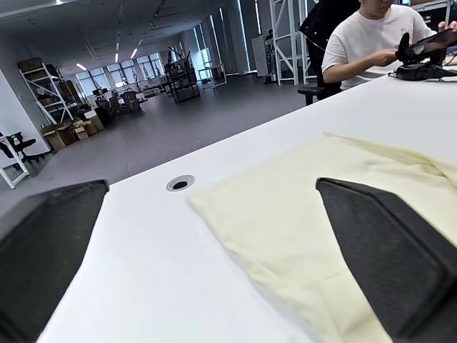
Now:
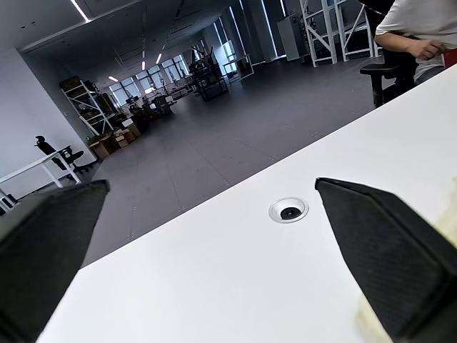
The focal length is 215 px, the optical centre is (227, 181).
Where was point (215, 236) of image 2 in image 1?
[132, 205]
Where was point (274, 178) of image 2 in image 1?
[195, 165]
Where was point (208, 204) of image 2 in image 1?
[137, 183]
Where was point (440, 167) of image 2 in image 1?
[301, 162]
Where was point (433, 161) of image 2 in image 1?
[300, 159]
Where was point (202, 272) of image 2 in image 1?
[112, 229]
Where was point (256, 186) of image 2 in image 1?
[180, 170]
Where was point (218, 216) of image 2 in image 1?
[140, 191]
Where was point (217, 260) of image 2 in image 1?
[127, 220]
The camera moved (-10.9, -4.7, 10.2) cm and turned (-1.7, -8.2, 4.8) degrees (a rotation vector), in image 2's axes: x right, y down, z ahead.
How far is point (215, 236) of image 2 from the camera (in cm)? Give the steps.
In image 1: (132, 205)
Lens distortion: small
With the camera's turn undone = (132, 205) rotated by (1.7, 8.2, -4.8) degrees = (169, 204)
Shift in x = 169 - 215 = -46 px
Pixels from centre = 169 - 227 = -58 px
Depth = (focal length * move right - pixels from centre * move ahead) / shift = (215 * (-10.9) - (-58) * 10.2) / (-46) = (-2343.5 - (-591.6)) / (-46) = -1751.9 / (-46) = 38.1 cm
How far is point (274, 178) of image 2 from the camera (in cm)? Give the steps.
In image 1: (195, 165)
Lens distortion: small
With the camera's turn undone = (195, 165) rotated by (1.7, 8.2, -4.8) degrees = (224, 160)
Shift in x = 224 - 274 = -50 px
Pixels from centre = 224 - 227 = -3 px
Depth = (focal length * move right - pixels from centre * move ahead) / shift = (215 * (-10.9) - (-3) * 10.2) / (-50) = (-2343.5 - (-30.6)) / (-50) = -2312.9 / (-50) = 46.3 cm
